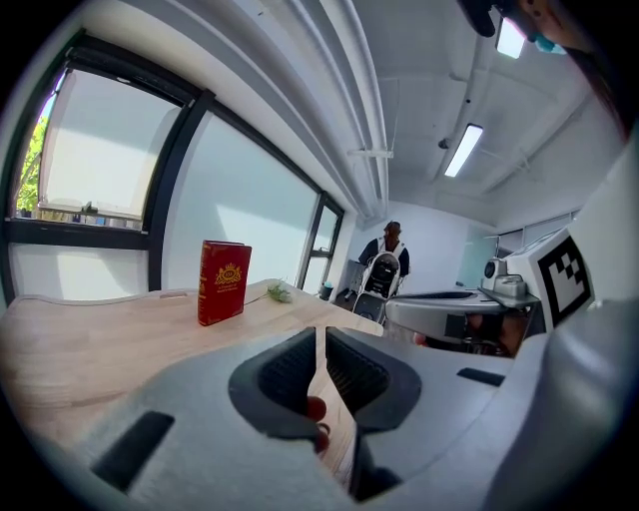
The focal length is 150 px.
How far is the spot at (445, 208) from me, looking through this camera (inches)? 110.7
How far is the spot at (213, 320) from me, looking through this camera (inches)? 16.2
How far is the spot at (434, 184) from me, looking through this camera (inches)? 114.9
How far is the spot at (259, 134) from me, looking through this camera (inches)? 35.9
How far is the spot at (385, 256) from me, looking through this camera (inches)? 56.8
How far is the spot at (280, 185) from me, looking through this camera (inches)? 53.8
